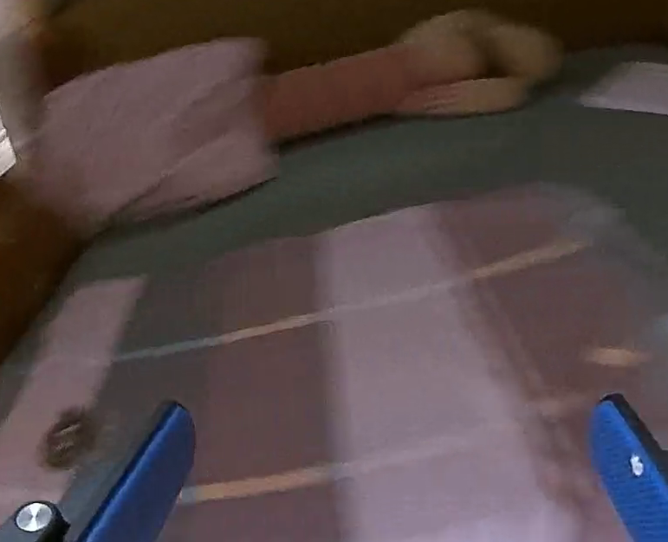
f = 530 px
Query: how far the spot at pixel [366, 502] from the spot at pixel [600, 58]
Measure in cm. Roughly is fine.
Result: 135 cm
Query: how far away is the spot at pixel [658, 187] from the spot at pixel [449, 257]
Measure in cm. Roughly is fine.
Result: 33 cm
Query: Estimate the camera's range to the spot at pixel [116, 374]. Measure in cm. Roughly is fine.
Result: 56 cm
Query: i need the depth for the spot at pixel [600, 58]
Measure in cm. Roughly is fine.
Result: 124 cm
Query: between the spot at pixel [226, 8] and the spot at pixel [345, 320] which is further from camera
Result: the spot at pixel [226, 8]
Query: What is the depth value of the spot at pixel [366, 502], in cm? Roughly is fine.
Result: 36 cm
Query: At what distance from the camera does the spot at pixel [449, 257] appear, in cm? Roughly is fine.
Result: 61 cm
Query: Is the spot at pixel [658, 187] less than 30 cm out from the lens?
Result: no
